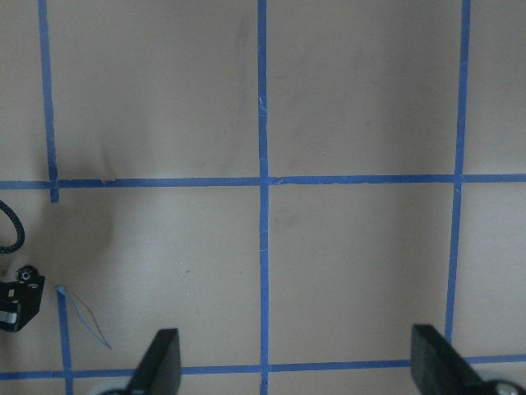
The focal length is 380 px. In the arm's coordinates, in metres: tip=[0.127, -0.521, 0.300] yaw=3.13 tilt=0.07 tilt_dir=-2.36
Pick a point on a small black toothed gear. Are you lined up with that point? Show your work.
Small black toothed gear: at (26, 273)
Going straight down, the gripper lands at: (263, 229)
Offset right in the image ≈ -0.282 m
Offset up in the image ≈ -0.043 m
Image right, in the arm's axes = (cos(yaw), sin(yaw)) = (cos(3.13), sin(3.13)) = (-1.000, 0.012)
Image up, in the arm's axes = (-sin(yaw), cos(yaw)) = (-0.012, -1.000)
Move = offset right × image right + offset up × image up = -0.282 × (-1.000, 0.012) + (-0.043) × (-0.012, -1.000) = (0.283, 0.040) m
Target = tip + move = (0.127, -0.521) + (0.283, 0.040) = (0.410, -0.481) m
Length of the move = √(0.283² + 0.040²) = 0.286 m
Lined up (within 0.02 m)? 0.286 ≥ 0.02, so no
